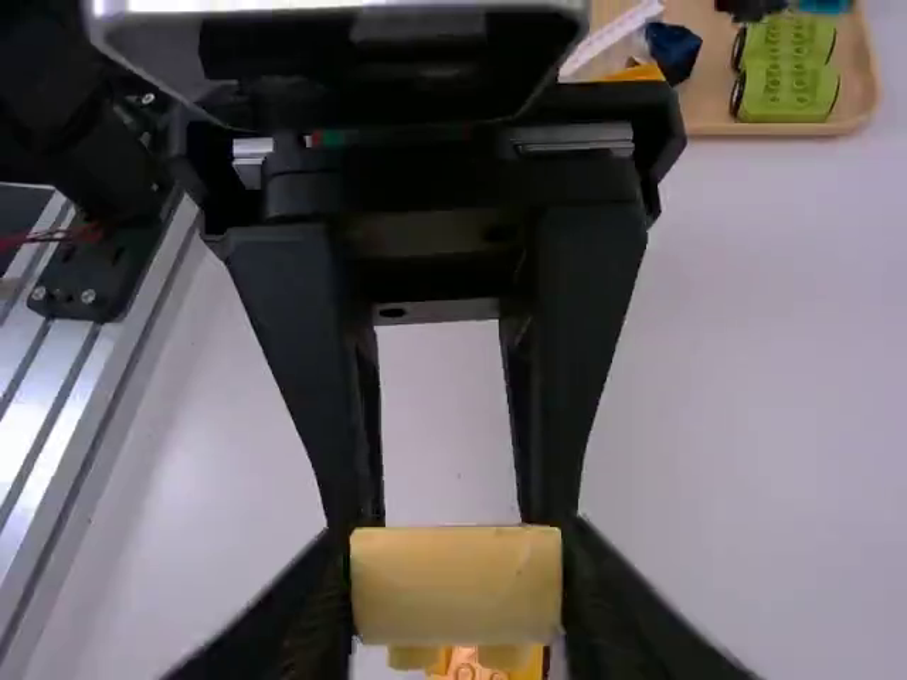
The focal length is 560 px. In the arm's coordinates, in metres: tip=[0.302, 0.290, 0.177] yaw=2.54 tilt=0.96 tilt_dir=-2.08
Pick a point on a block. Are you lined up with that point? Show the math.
Block: at (457, 585)
Spot straight below the gripper: (459, 550)
Offset right in the image: about 0.001 m
Offset up in the image: about -0.007 m
Image right, in the arm's axes = (cos(yaw), sin(yaw)) = (cos(2.54), sin(2.54)) = (-0.824, 0.566)
Image up, in the arm's axes = (-sin(yaw), cos(yaw)) = (-0.566, -0.824)
Move = offset right * image right + offset up * image up = 0.001 * (-0.824, 0.566) + (-0.007) * (-0.566, -0.824) = (0.003, 0.006) m
Goal = tip + move = (0.302, 0.290) + (0.003, 0.006) = (0.305, 0.296) m
Length of the move = sqrt(0.003^2 + 0.006^2) = 0.007 m
Lined up (within 0.02 m)? 0.007 < 0.02, so yes
